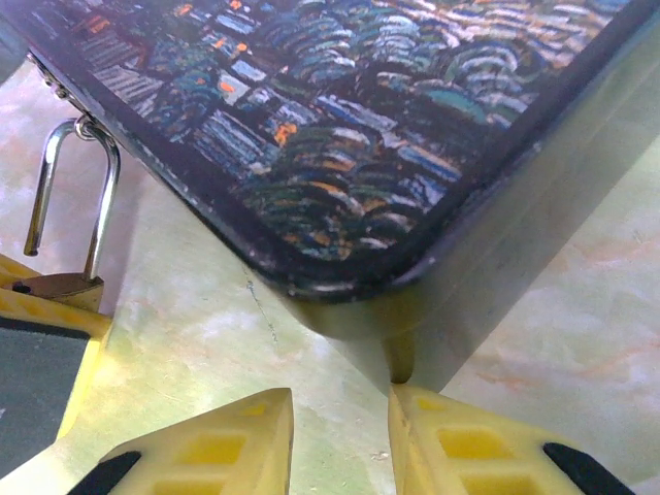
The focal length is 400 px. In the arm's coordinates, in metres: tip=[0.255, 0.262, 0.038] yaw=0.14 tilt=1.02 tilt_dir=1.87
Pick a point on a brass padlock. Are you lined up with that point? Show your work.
Brass padlock: at (72, 289)
Where the gripper would land if lowered straight down: (365, 423)
Offset right in the image ~ -0.095 m
Offset up in the image ~ 0.045 m
Image right, in the arm's axes = (cos(yaw), sin(yaw)) = (cos(0.14), sin(0.14)) = (0.990, 0.140)
Image up, in the arm's axes = (-sin(yaw), cos(yaw)) = (-0.140, 0.990)
Move = offset right * image right + offset up * image up = -0.095 * (0.990, 0.140) + 0.045 * (-0.140, 0.990) = (-0.100, 0.031) m
Goal = tip + move = (0.255, 0.262) + (-0.100, 0.031) = (0.155, 0.293) m
Length of the move = sqrt((-0.100)**2 + 0.031**2) = 0.105 m
Lined up (within 0.02 m)? 0.105 >= 0.02, so no
